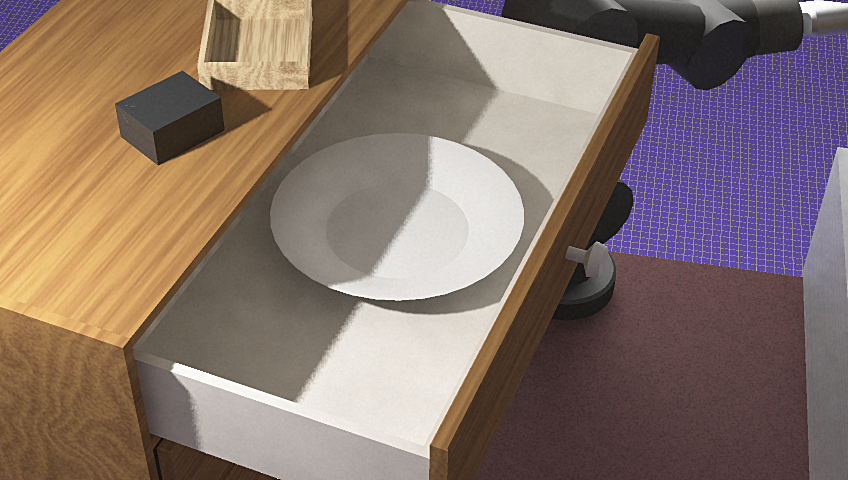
Query: Is the block at [170, 117] set back farther from the camera than pixel [331, 25]? Reply YES or NO.
Result: NO
Query: Looking at this photo, what's the depth of the plate at [397, 216]? Answer in millimetres.
Result: about 1079 mm
Query: Distance of pixel [796, 18] from the lens? Answer in millimetres.
Result: about 1608 mm
Query: quick q: pixel [569, 317] under 900 mm from the cam? Reply YES or NO.
Result: NO
Query: farther from camera: pixel [571, 289] or the tray at [256, 45]?
Result: pixel [571, 289]
Query: What's the z-distance of pixel [733, 50] from the camera? Answer in millimetres.
Result: about 1612 mm
Query: Where along the depth axis is pixel [256, 230], counting from the camera? Answer in millimetres.
Result: about 1071 mm
